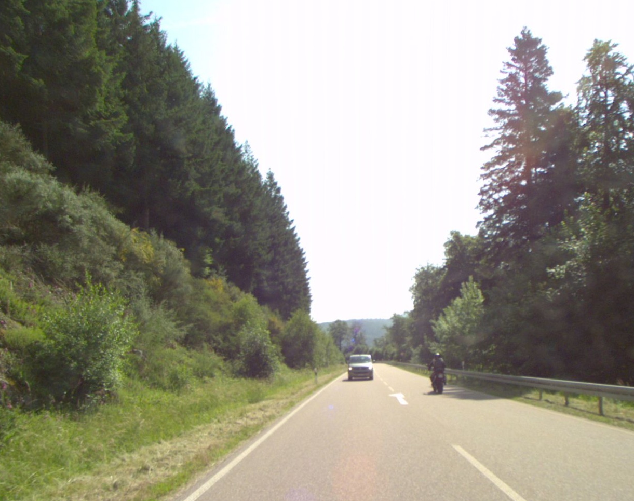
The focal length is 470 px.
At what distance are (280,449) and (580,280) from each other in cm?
1860

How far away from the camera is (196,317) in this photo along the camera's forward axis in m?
27.4

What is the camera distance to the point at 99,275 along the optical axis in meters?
19.8

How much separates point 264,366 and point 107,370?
695 inches

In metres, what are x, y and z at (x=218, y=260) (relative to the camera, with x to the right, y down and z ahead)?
(-11.31, 1.51, 56.94)

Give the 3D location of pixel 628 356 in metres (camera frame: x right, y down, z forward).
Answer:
(16.38, 5.43, 23.35)

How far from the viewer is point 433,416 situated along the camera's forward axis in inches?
489

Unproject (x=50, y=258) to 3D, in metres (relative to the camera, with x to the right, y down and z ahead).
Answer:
(-9.35, 0.45, 17.67)

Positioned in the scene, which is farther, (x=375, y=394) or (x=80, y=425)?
(x=375, y=394)

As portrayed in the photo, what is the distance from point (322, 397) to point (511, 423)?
10.3 m

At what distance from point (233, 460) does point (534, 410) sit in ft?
31.2

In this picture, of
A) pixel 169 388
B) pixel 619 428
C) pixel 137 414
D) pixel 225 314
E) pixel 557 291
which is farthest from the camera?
pixel 225 314

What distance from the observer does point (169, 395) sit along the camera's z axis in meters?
15.5

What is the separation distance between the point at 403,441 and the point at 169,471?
4.49 meters

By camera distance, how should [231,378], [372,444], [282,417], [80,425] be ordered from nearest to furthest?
[372,444]
[80,425]
[282,417]
[231,378]

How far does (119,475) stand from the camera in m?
7.06

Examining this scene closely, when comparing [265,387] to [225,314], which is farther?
[225,314]

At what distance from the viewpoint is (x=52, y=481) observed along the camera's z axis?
628 centimetres

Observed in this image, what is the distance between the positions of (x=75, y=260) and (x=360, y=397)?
1240cm

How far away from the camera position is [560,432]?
9120mm

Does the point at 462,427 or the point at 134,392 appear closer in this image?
the point at 462,427

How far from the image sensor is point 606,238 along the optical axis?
2368cm

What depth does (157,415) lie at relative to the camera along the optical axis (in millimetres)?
11718
